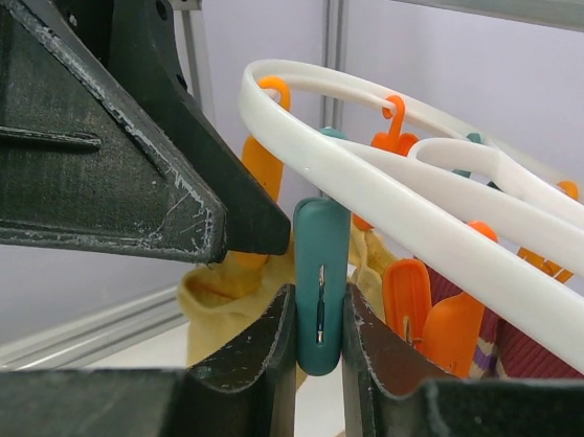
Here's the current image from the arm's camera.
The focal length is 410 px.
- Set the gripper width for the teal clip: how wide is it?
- 0.6 inches
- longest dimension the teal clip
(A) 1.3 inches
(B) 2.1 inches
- (B) 2.1 inches
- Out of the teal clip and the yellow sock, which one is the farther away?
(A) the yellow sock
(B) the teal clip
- (A) the yellow sock
